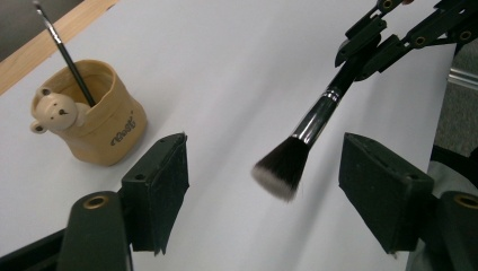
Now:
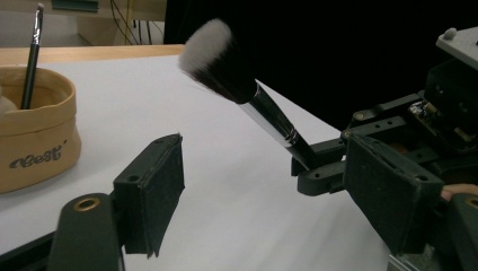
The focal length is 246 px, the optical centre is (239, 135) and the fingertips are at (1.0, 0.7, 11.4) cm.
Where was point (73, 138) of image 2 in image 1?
[135, 106]
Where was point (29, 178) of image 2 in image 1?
[126, 146]
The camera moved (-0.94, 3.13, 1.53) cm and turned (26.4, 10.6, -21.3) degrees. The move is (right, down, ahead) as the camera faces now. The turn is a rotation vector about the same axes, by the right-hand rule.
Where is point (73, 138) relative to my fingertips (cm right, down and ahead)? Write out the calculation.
In image 1: (135, 106)
Lens distortion: small
Corrected for the turn = (135, 106) rotated by (-26.4, -10.6, 21.3) degrees = (72, 172)
Disparity in y = 172 − 138 = 34 px
Pixels from centre = 172 − 135 = 37 px
Depth = (focal length × move down − pixels from centre × move ahead) / disparity = (246 × 3.13 − 37 × 1.53) / 34 = (769.98 − 56.61) / 34 = 713.37 / 34 = 21.0 cm
Right of the camera = (x − centre x) × depth / focal length = (73 − 239) × 21.0 / 246 = -14.2 cm
Down from the camera = (y − centre y) × depth / focal length = (138 − 135) × 21.0 / 246 = 0.3 cm
From the fingertips = (right, down, depth) − fingertips = (-14.2, 0.3, 21.0) − (1.0, 0.7, 11.4) = (-15.2, -0.4, 9.6) cm
Between the fingers? no
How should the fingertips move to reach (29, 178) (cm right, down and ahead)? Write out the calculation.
In image 1: (126, 146)
Lens distortion: small
Corrected for the turn = (126, 146) rotated by (-26.4, -10.6, 21.3) degrees = (31, 212)
Disparity in y = 212 − 178 = 34 px
Pixels from centre = 212 − 135 = 77 px
Depth = (focal length × move down − pixels from centre × move ahead) / disparity = (246 × 3.13 − 77 × 1.53) / 34 = (769.98 − 117.81) / 34 = 652.17 / 34 = 19.2 cm
Right of the camera ≈ -16.6 cm
Down from the camera ≈ 3.4 cm
From the fingertips = (right, down, depth) − fingertips = (-16.6, 3.4, 19.2) − (1.0, 0.7, 11.4) = (-17.6, 2.7, 7.8) cm
Between the fingers? no
